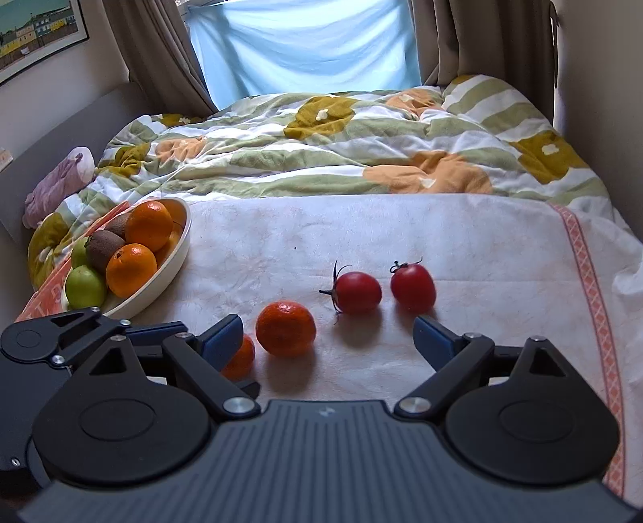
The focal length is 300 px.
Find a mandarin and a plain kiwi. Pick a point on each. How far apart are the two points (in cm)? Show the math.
Mandarin: pixel (284, 329), depth ≈ 18.5 cm
Plain kiwi: pixel (103, 242), depth ≈ 26.2 cm
Gap across the image ≈ 22.4 cm
Depth gap = 26.2 - 18.5 = 7.7 cm
Straight-line distance = √(gap across the image² + depth gap²) = √(22.4² + 7.7²) = 23.7 cm
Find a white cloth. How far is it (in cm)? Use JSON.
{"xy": [501, 260], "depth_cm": 21.7}
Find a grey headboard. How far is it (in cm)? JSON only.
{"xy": [95, 124], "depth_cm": 105.9}
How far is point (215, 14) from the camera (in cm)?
115.0
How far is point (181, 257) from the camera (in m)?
0.272
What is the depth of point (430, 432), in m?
0.048
